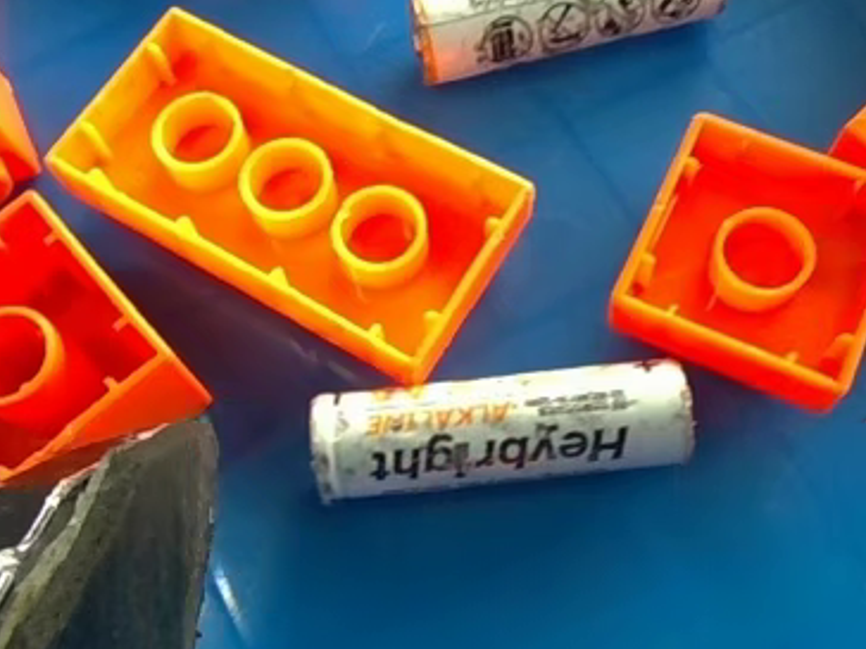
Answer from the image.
length estimate for the long three-stud orange brick: 6.1 centimetres.
distance camera to the long three-stud orange brick: 13.3 centimetres.
width of the long three-stud orange brick in scene: 3.1 centimetres.
